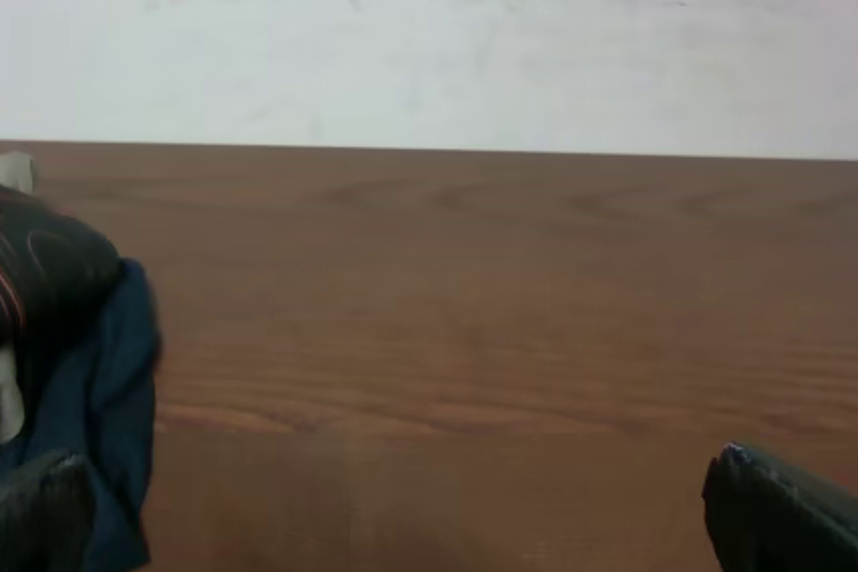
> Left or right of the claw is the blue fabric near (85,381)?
left
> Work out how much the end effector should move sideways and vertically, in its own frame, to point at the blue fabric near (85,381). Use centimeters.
left: 14.9; down: 12.0
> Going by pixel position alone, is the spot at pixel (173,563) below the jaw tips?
yes
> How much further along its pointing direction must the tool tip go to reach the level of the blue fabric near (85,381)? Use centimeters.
17.8
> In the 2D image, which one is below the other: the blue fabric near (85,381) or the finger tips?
the finger tips
